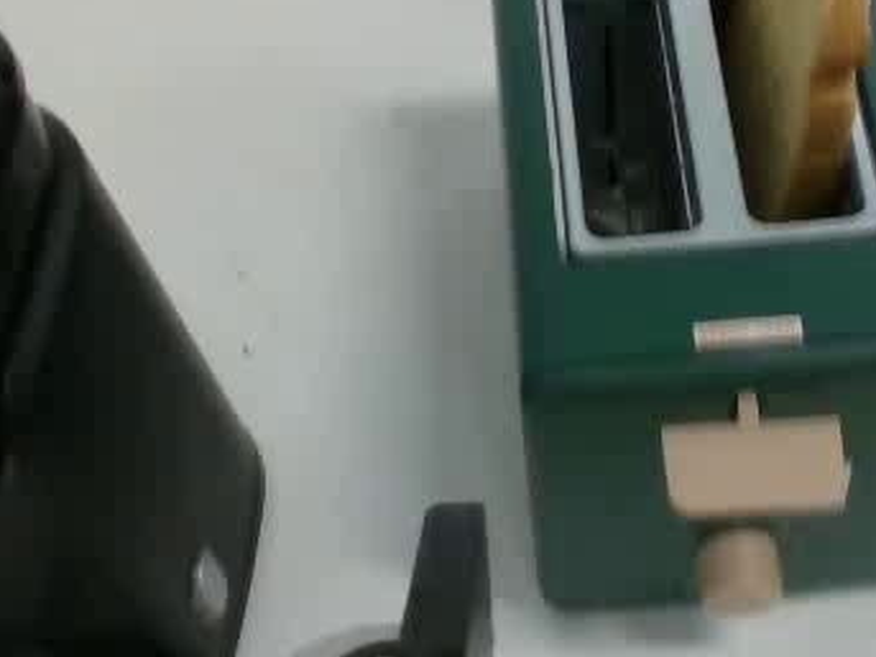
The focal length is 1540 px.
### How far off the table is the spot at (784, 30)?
6.6 in

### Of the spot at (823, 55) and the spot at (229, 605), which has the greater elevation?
The spot at (823, 55)

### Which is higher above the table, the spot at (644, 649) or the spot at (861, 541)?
The spot at (861, 541)

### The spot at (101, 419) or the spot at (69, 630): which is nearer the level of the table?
The spot at (69, 630)

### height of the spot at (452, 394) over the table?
0.0 in

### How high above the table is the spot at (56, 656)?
2.2 in

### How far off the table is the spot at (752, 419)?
5.3 in

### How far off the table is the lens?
20.1 in

